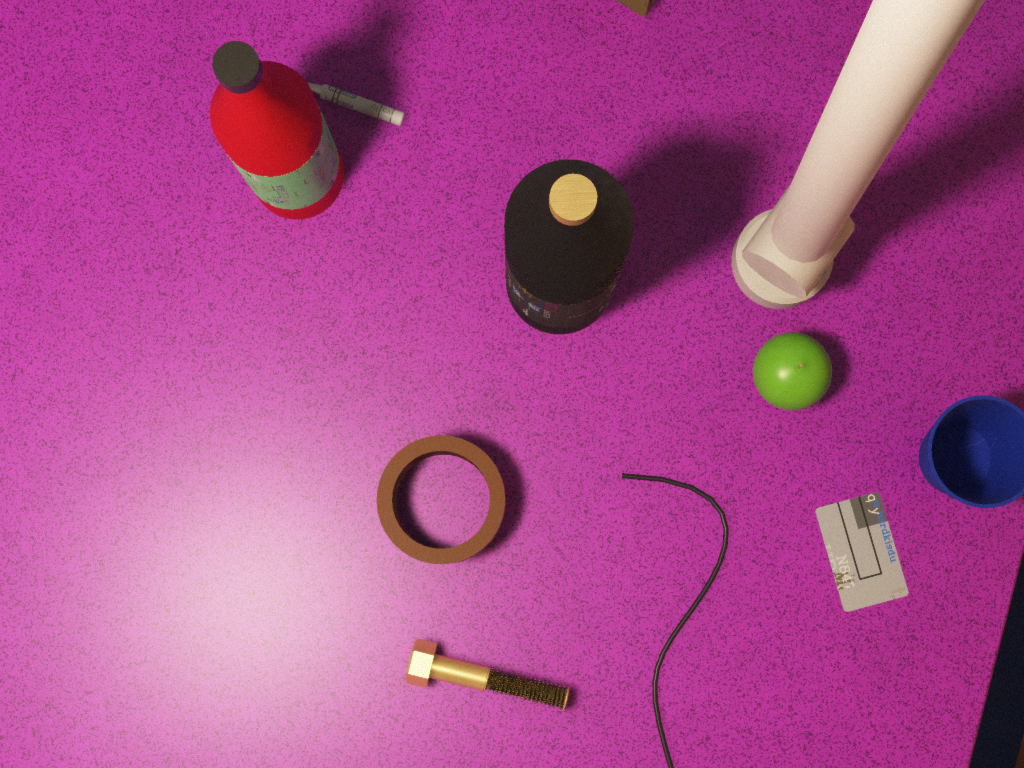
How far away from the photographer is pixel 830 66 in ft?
4.413

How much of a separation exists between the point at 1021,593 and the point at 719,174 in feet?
3.509

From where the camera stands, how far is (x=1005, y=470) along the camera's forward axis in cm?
127.6

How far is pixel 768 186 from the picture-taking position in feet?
4.378

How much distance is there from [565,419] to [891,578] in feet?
0.954

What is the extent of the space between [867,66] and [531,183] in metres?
0.319

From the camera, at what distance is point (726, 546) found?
129.9 centimetres

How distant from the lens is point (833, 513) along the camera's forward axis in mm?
1305

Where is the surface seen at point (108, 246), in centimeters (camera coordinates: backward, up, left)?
(-133.0, 11.3, 33.1)

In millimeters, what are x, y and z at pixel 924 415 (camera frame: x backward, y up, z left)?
(-1314, -26, -335)

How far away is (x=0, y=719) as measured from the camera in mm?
1289

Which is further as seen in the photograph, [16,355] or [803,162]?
[16,355]

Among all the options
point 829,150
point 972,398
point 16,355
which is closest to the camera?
point 829,150

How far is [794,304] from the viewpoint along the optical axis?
4.268ft

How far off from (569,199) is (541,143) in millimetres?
333

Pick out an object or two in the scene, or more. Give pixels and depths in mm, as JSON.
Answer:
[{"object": "marker", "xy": [358, 103], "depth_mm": 1330}]

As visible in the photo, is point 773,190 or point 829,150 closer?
point 829,150

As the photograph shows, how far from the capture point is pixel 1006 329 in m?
1.321
